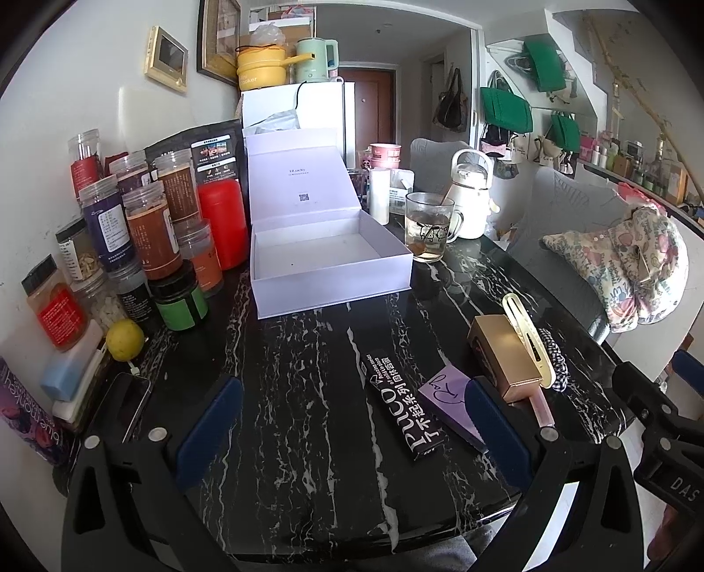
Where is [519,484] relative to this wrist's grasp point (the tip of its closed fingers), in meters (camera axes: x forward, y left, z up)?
(-0.077, -0.051, -0.021)

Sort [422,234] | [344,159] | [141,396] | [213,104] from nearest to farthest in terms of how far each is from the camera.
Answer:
[141,396]
[422,234]
[213,104]
[344,159]

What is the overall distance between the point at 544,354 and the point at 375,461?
197 mm

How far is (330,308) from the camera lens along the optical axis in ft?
1.19

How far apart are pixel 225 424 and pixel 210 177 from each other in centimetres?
52.2

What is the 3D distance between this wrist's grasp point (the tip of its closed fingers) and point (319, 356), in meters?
0.17

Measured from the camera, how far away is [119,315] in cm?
28.7

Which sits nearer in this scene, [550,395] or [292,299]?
[550,395]

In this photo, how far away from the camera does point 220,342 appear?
306 mm

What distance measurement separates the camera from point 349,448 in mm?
204

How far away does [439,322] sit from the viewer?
1.097 ft

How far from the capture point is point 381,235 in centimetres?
45.8

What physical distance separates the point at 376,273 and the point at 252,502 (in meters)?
0.30

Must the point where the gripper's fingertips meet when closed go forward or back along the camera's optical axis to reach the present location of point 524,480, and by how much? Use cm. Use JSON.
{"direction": "back", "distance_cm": 7.8}

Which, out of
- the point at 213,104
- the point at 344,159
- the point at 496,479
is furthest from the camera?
the point at 344,159

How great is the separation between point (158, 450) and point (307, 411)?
0.19 meters

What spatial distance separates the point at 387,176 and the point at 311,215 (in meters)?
0.20

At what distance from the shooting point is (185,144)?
15.44 inches

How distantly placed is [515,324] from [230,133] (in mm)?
599

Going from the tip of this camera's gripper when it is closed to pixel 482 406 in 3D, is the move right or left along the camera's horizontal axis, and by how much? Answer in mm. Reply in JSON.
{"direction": "right", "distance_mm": 51}

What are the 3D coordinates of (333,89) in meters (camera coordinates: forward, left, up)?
(0.932, 0.074, 0.916)

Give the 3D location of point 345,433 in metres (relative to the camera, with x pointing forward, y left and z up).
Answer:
(0.217, 0.004, -0.120)

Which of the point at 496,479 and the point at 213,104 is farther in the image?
the point at 213,104

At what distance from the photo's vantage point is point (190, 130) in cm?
38.9

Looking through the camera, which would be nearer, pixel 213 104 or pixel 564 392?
pixel 564 392

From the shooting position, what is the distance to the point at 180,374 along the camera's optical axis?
0.26 m

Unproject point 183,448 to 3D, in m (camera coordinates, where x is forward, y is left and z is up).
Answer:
(0.058, 0.048, -0.043)
